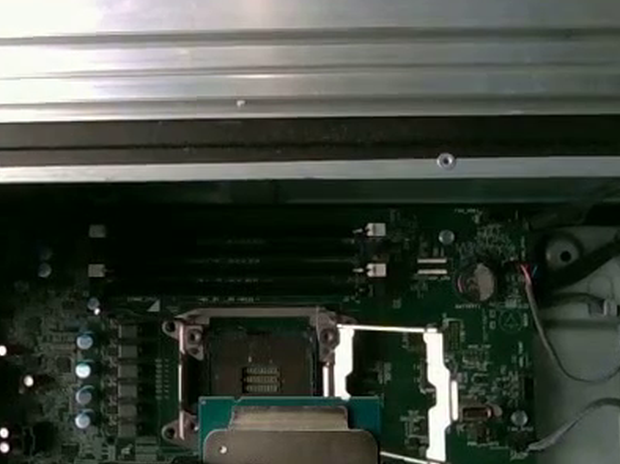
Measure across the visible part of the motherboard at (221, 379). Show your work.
Physical size ~ 27.8 cm
Edges: (5, 379), (532, 379)
Size in pixels = 532 - 5 = 527 px
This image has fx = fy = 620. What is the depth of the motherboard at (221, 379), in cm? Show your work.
Depth = focal length * physical size / size in pixels = 620 * 27.8 / 527 = 32.7 cm
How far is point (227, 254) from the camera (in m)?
0.332
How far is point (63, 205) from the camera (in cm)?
33.8
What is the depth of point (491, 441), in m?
0.321
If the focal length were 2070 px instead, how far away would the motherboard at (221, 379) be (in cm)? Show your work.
Depth = focal length * physical size / size in pixels = 2070 * 27.8 / 527 = 109.2 cm
